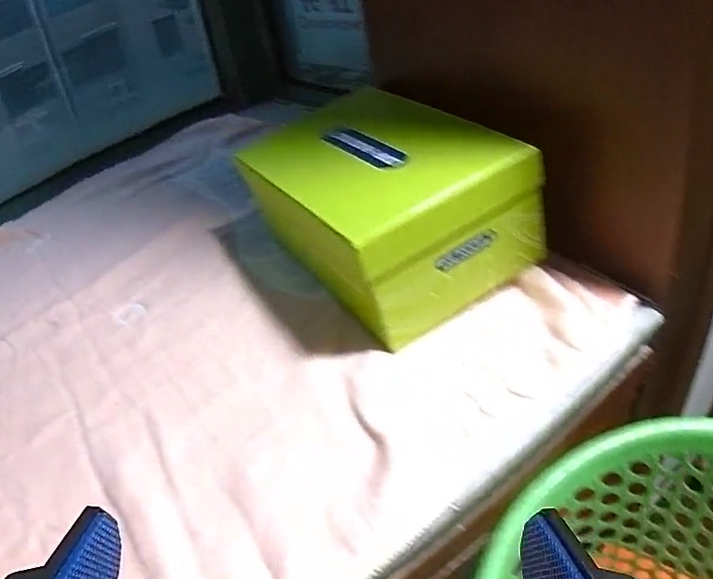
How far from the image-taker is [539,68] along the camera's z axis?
1.126 feet

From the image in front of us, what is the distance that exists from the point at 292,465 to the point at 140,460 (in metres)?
0.10

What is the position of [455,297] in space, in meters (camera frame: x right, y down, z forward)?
(0.064, 0.005, 0.360)

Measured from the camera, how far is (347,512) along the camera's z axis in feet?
0.87

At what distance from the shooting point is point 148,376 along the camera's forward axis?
0.38 metres

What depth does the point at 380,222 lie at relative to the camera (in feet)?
1.03

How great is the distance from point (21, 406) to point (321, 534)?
274 mm

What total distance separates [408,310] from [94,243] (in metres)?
0.40

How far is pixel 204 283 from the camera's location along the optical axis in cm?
46.4

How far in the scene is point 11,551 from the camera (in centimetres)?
26.8

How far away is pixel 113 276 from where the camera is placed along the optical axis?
1.659ft

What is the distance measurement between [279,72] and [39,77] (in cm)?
38.6

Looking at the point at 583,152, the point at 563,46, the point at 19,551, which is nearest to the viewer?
the point at 19,551

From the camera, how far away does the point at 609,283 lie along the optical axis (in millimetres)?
367

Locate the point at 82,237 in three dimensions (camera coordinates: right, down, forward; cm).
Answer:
(-31.4, -6.8, 59.9)

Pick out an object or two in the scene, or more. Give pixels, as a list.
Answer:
- green mesh basket (684,432)

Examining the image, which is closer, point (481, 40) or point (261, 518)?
point (261, 518)

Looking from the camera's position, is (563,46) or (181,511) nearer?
(181,511)
